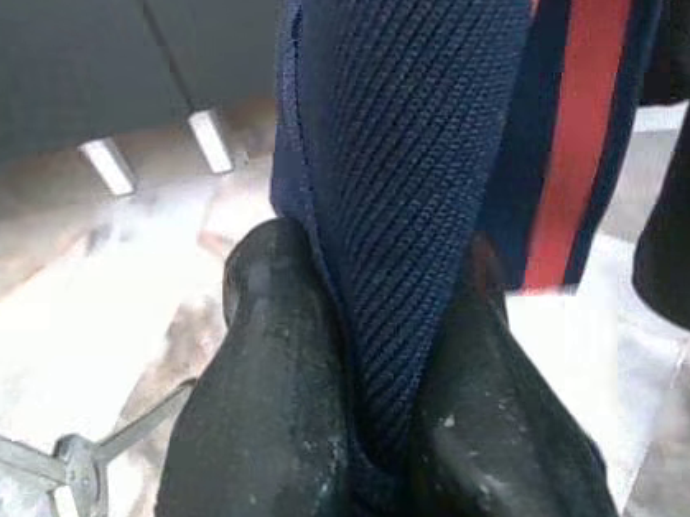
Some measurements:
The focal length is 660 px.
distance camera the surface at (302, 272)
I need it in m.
The surface at (302, 272) lies at roughly 0.070 metres from the camera.
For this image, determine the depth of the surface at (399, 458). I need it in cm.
The surface at (399, 458) has a depth from the camera of 6.5 centimetres.
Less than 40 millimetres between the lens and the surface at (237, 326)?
No
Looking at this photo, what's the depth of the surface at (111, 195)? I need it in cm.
The camera is separated from the surface at (111, 195) by 116.9 centimetres.
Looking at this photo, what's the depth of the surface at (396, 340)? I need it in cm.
From where the picture was taken, the surface at (396, 340) is about 6.5 centimetres away.
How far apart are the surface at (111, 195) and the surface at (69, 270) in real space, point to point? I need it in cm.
Straight-line distance, the surface at (111, 195) to the surface at (69, 270): 16.5 centimetres.
